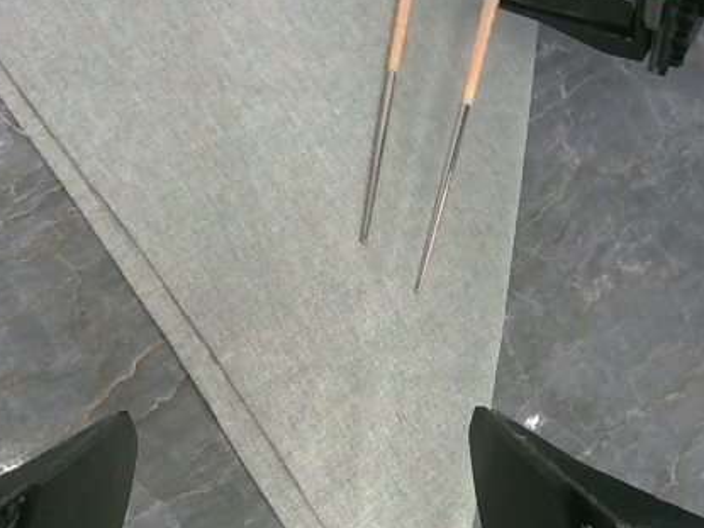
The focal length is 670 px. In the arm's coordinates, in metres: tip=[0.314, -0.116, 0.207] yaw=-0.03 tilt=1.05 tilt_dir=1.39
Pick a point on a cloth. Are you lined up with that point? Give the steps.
Cloth: pixel (190, 78)
Going straight down, the gripper lands at: (205, 439)
Gap right in the image: about -0.014 m
Gap up in the image: about 0.190 m
Image right, in the arm's axes = (cos(yaw), sin(yaw)) = (cos(-0.03), sin(-0.03)) = (1.000, -0.030)
Image up, in the arm's axes = (-sin(yaw), cos(yaw)) = (0.030, 1.000)
Move = gap right * image right + gap up * image up = -0.014 * (1.000, -0.030) + 0.190 * (0.030, 1.000) = (-0.008, 0.190) m
Goal = tip + move = (0.314, -0.116) + (-0.008, 0.190) = (0.306, 0.074) m
Distance to move = sqrt((-0.008)^2 + 0.190^2) = 0.190 m
Lined up (within 0.02 m)? 0.190 >= 0.02, so no
